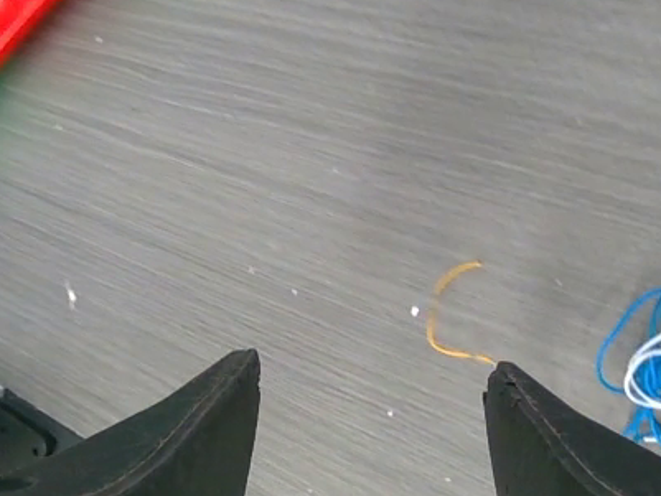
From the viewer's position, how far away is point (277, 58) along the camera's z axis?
409 mm

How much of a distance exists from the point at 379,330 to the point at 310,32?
18.3cm

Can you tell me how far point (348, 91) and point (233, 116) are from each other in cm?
8.4

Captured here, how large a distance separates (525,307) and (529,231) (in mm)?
40

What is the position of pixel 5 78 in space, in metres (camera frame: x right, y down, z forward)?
(-0.253, -0.132, 0.534)

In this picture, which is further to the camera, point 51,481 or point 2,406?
point 2,406

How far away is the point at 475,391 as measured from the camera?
13.60 inches

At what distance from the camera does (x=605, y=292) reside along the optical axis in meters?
0.313

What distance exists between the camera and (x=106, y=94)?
0.481 m

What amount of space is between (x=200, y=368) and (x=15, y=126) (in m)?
0.252

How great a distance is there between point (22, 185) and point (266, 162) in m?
0.230

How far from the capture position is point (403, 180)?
36.7 cm

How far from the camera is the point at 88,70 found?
489 mm

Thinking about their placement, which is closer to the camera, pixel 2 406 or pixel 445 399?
pixel 445 399

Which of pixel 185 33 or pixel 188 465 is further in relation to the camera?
pixel 185 33

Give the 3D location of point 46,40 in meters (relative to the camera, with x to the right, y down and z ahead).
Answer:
(-0.211, -0.155, 0.510)

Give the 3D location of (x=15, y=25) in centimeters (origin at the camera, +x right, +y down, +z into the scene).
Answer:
(-21.8, -15.4, 47.6)

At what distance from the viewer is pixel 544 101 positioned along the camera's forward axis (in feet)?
1.079

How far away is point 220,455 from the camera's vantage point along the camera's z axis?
11.5cm

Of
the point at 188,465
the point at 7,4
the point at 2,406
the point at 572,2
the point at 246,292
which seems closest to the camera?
the point at 188,465

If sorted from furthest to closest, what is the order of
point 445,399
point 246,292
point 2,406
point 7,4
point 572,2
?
point 2,406, point 7,4, point 246,292, point 445,399, point 572,2

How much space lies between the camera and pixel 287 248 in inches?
15.97

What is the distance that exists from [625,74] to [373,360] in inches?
8.00
